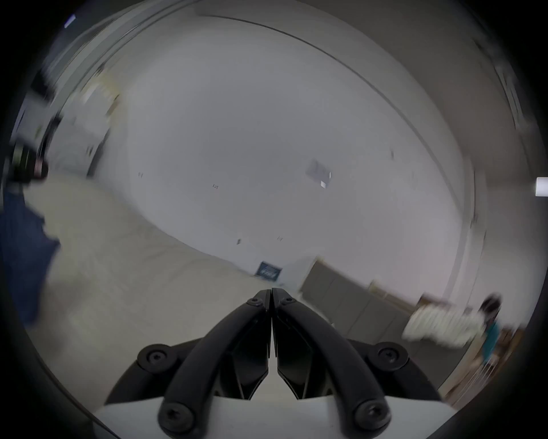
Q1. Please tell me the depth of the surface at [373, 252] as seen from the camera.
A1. About 1.349 meters.

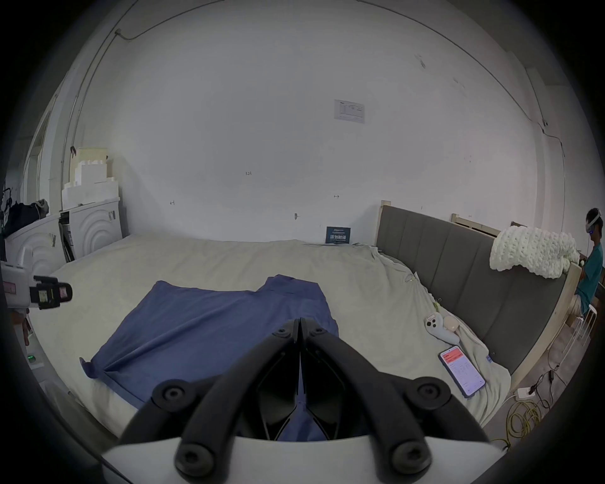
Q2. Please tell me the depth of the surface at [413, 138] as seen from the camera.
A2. About 1.090 meters.

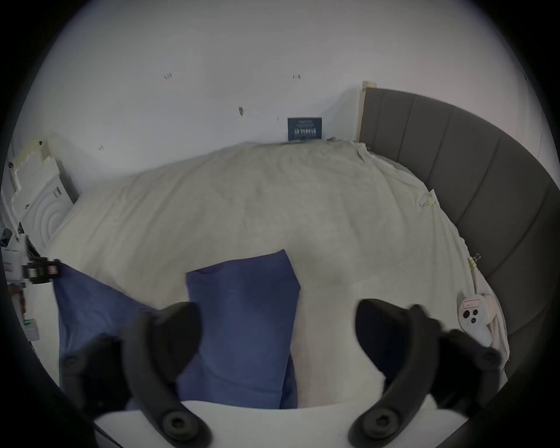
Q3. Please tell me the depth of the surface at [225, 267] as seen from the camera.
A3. About 0.254 meters.

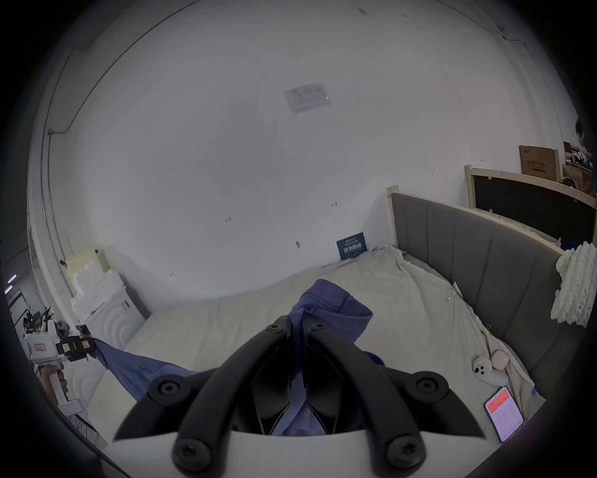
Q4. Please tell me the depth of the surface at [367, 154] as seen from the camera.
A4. About 0.901 meters.

